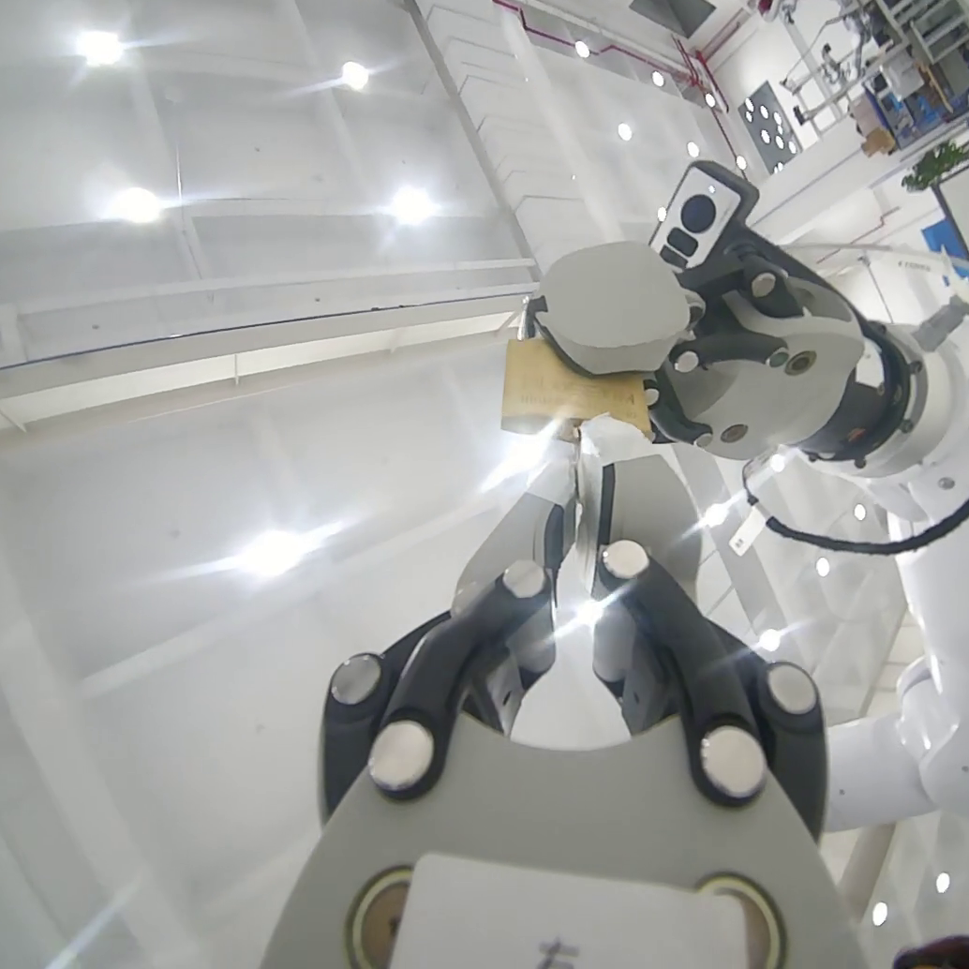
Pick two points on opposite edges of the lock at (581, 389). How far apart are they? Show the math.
Real size: about 5.4 cm
Endpoints: (504, 383), (645, 395)
Size in the image = sqrt((645 - 504)^2 + (395 - 383)^2) = 142 px
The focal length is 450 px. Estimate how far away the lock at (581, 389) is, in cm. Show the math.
Distance from the camera = focal length * real size / size in the image = 450 * 5.4 / 142 = 17.1 cm
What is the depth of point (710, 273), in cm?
19.1
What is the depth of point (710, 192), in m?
0.197
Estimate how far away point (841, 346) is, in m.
0.193
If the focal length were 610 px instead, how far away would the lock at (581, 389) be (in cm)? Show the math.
Distance from the camera = focal length * real size / size in the image = 610 * 5.4 / 142 = 23.2 cm
